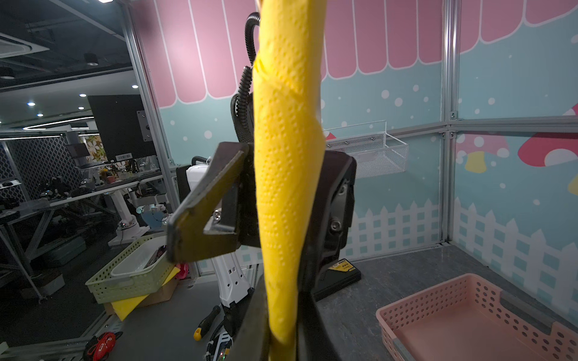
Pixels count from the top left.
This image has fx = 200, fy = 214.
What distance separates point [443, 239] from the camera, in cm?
roughly 81.4 cm
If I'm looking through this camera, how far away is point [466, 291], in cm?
roughly 51.2 cm
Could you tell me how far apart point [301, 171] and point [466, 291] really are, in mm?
roughly 701 mm
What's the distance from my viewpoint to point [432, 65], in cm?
roughly 70.2 cm
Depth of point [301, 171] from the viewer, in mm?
roughly 63 mm
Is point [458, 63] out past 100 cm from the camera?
no
